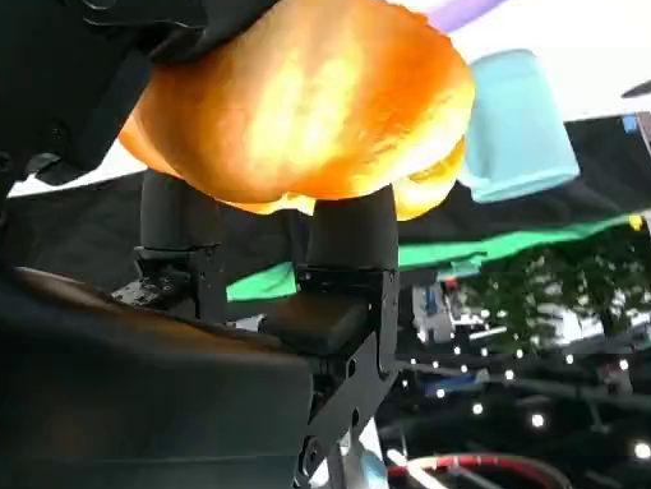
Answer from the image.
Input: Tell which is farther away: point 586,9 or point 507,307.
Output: point 507,307
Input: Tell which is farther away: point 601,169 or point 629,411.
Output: point 629,411
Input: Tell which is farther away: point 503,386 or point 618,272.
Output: point 503,386
